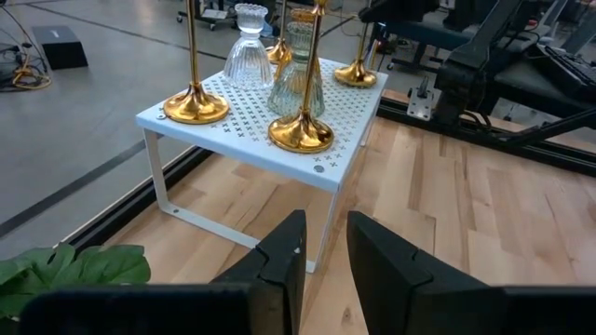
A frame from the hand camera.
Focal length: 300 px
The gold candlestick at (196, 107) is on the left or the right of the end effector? Left.
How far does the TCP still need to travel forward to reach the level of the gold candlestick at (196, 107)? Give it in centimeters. Around 21.7 cm.
